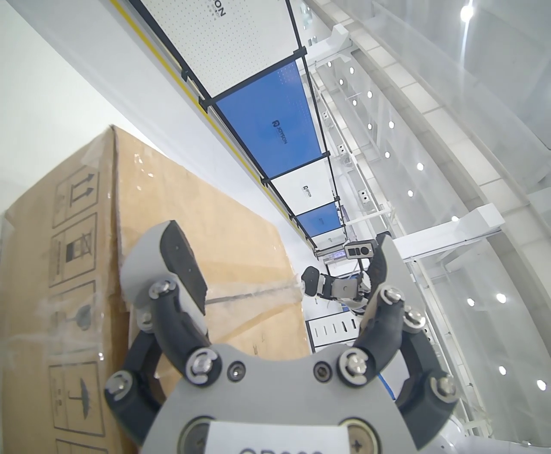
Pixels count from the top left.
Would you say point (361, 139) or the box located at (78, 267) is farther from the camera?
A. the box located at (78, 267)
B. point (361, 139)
B.
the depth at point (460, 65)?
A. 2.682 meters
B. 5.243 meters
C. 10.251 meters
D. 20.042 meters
B.
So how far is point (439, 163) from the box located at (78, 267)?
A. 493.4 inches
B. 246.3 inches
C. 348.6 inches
C.
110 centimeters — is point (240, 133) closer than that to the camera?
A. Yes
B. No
B.
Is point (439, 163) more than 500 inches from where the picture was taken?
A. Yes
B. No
B.
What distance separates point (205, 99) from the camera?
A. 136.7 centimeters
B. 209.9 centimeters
B.
